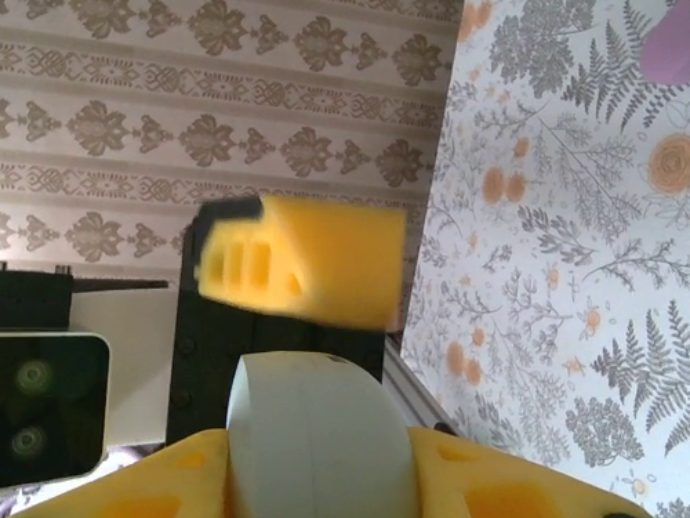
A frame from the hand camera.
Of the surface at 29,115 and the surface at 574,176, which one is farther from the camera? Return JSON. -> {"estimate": "surface at 29,115"}
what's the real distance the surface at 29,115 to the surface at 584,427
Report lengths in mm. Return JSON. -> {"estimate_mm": 680}
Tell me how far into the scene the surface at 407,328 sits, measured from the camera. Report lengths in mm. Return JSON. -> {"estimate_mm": 765}
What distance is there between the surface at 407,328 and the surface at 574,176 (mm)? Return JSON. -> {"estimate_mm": 360}
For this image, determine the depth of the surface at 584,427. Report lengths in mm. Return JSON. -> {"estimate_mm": 439}
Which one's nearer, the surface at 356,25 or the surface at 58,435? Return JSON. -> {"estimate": "surface at 58,435"}
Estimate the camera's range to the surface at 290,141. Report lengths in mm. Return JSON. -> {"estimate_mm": 728}
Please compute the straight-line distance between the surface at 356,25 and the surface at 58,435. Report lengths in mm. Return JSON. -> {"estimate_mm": 672}
